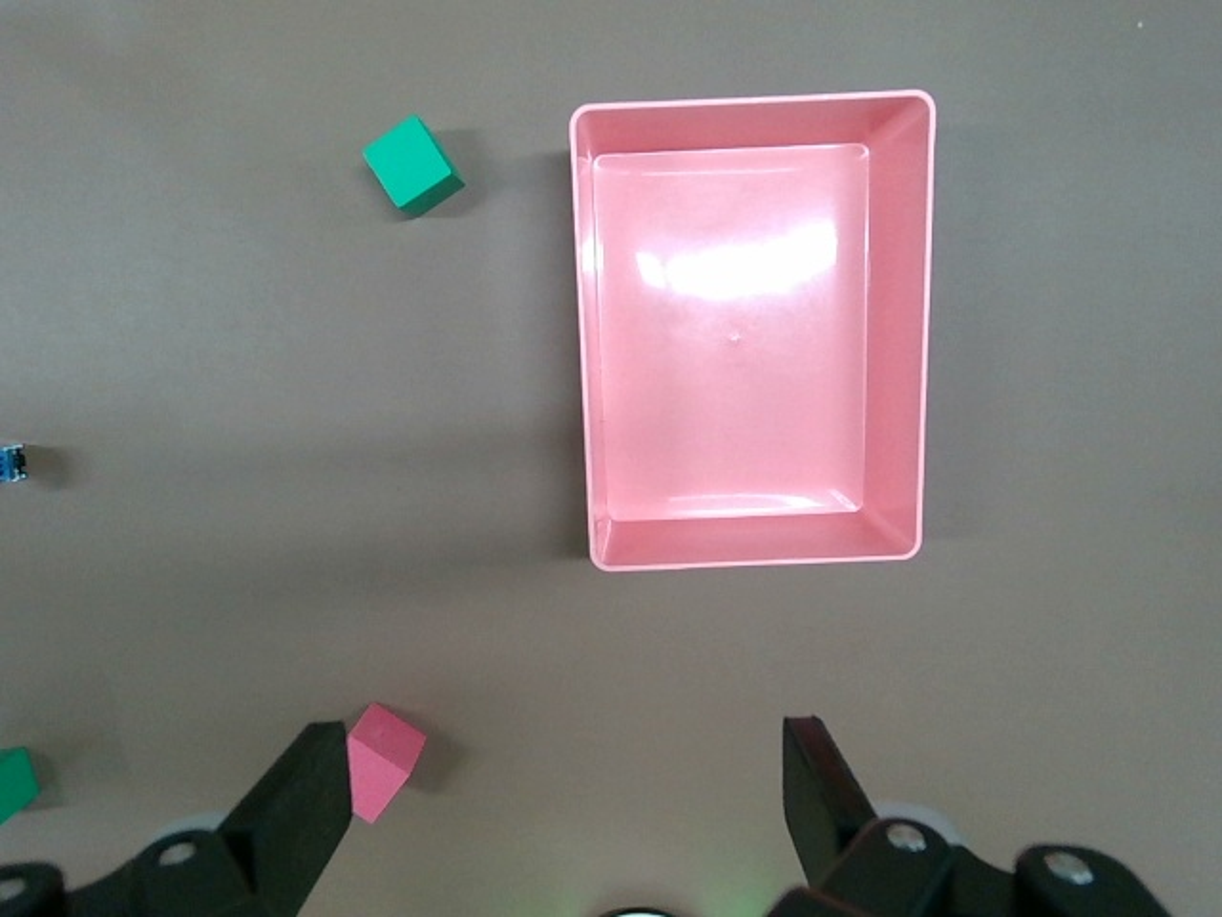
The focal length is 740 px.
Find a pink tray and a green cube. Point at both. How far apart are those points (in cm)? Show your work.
Pink tray: pixel (753, 230), depth ≈ 58.4 cm
Green cube: pixel (405, 157), depth ≈ 53.2 cm
Gap in the image plane ≈ 26.3 cm
Depth gap = 58.4 - 53.2 = 5.2 cm
Distance = sqrt(gap in the image plane^2 + depth gap^2) = sqrt(26.3^2 + 5.2^2) = 26.8 cm
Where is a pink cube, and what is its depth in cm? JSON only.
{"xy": [384, 746], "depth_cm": 63.0}
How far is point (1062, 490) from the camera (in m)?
0.621
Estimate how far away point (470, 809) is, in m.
0.688
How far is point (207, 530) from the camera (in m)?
0.640
